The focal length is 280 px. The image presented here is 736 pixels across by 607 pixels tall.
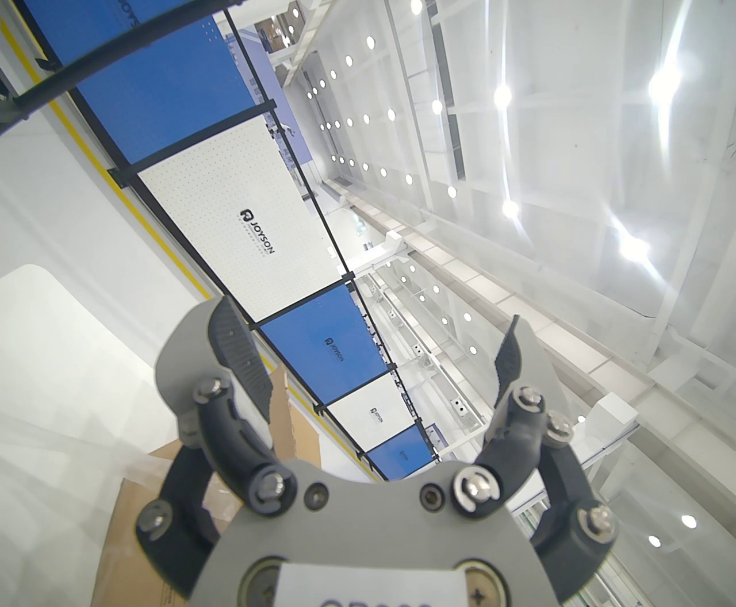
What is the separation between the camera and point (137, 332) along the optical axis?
136.0cm

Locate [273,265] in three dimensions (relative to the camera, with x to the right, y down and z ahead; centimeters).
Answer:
(-90.2, -33.4, 242.0)

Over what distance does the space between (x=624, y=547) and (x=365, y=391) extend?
24.170 ft

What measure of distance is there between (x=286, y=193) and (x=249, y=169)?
1.010 ft

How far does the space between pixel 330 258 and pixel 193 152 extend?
128.5cm

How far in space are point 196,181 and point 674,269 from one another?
6.568 metres

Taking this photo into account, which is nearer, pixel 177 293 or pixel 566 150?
pixel 177 293

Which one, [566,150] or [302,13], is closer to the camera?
[566,150]

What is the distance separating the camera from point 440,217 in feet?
26.335

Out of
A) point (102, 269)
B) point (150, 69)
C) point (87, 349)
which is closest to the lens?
point (87, 349)

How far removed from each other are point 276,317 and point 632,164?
18.894 feet

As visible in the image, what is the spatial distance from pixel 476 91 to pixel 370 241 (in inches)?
185.48

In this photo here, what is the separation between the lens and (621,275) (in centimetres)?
499.2

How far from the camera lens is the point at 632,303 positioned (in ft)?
16.483

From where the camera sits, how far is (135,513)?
0.299 metres

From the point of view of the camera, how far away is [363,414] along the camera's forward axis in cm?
386.0

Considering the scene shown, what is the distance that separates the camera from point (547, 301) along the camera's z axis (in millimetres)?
6537

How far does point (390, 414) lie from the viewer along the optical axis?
405.1 cm

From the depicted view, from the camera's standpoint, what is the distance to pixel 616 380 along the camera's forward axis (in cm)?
497.4

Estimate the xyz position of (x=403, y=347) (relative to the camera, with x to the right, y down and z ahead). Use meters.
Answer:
(0.798, 1.271, 7.950)

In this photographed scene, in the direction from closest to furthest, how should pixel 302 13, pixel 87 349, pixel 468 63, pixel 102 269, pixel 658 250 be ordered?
pixel 87 349 → pixel 102 269 → pixel 658 250 → pixel 468 63 → pixel 302 13

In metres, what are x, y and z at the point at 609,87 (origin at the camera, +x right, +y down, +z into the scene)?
(3.575, -3.323, 3.815)

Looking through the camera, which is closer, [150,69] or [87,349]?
[87,349]
